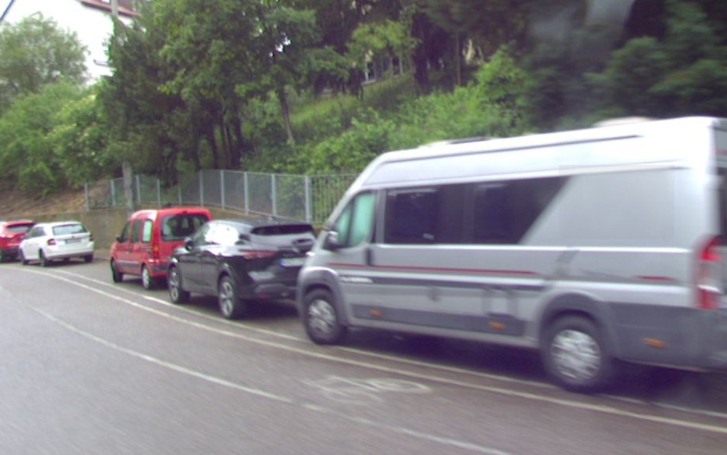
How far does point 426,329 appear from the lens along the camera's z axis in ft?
28.8

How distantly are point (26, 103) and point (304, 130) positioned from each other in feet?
69.0

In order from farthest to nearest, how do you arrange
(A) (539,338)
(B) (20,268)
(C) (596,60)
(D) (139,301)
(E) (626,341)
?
1. (B) (20,268)
2. (D) (139,301)
3. (C) (596,60)
4. (A) (539,338)
5. (E) (626,341)

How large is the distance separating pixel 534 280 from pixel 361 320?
2817 mm

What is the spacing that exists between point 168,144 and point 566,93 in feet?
67.5

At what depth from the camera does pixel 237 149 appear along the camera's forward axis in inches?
1112

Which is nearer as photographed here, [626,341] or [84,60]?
[626,341]

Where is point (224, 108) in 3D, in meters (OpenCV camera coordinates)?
(-4.61, -3.91, 26.66)

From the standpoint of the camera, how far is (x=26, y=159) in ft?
135

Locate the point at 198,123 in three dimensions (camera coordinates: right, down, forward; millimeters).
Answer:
(-5209, -3207, 25364)

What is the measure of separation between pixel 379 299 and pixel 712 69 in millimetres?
4962

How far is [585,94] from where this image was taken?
1185cm

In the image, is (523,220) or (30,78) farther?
(30,78)

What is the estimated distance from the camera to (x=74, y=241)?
27.5 metres

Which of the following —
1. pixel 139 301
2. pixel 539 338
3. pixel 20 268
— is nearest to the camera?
pixel 539 338

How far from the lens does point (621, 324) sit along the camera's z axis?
6.83 m

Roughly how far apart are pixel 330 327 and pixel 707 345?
16.9 feet

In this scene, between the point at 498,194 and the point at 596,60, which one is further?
the point at 596,60

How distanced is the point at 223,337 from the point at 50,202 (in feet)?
109

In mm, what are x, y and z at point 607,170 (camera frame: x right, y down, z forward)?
(2219, -501, 6945)

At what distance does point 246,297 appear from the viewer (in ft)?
41.1

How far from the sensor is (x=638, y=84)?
33.5ft

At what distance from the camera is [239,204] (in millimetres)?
26209
